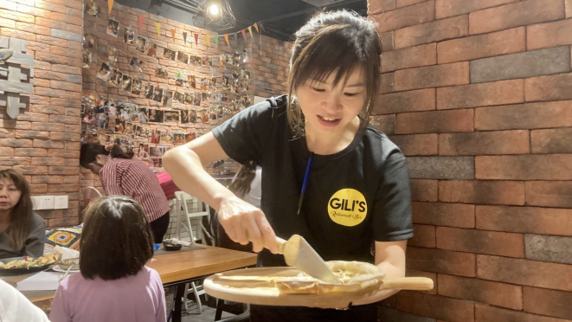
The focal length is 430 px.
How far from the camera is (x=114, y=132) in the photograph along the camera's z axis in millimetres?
4695

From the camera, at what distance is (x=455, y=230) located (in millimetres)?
1177

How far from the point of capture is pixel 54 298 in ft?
4.87

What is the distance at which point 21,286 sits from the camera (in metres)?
1.75

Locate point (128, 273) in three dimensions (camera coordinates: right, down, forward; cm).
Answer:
(-57, 41, 156)

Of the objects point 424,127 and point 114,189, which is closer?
point 424,127

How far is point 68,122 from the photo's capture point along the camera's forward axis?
381 cm

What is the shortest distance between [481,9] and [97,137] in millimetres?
4165

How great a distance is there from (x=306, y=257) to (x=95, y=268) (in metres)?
1.06

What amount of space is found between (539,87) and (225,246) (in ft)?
8.11

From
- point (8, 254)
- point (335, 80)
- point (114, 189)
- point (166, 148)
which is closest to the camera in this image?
point (335, 80)

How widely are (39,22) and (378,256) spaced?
377 cm

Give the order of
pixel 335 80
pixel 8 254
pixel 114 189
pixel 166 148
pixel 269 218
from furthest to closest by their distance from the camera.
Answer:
pixel 166 148
pixel 114 189
pixel 8 254
pixel 269 218
pixel 335 80

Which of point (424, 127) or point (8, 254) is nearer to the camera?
point (424, 127)

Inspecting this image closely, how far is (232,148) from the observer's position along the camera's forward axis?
1.13 m

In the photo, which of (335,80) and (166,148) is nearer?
(335,80)

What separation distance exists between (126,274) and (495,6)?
4.76 ft

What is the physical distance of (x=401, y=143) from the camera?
131cm

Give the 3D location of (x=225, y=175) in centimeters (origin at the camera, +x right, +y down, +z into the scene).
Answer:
(-82, 19, 584)

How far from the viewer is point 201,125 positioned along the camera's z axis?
227 inches

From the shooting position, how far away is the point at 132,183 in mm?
3848

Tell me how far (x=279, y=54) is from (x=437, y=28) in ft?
18.2

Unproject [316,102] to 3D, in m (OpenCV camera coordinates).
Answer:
(0.07, -0.13, 0.97)
